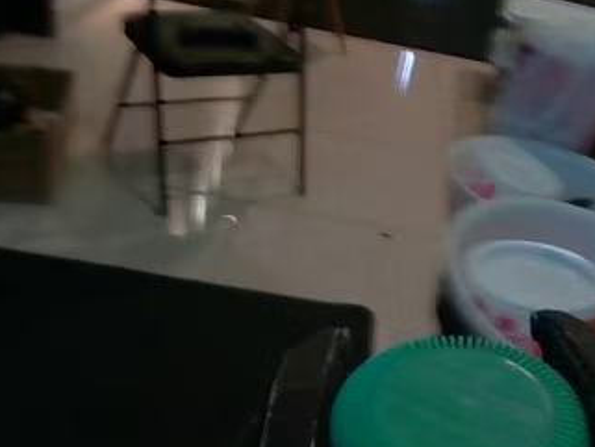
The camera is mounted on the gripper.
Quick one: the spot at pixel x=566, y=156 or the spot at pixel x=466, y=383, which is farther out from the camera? the spot at pixel x=566, y=156
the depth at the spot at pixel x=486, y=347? 85mm
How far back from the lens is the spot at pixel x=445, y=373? 81mm
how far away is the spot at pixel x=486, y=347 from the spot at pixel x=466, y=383 7mm
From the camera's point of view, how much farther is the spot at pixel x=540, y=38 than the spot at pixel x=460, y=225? 201mm
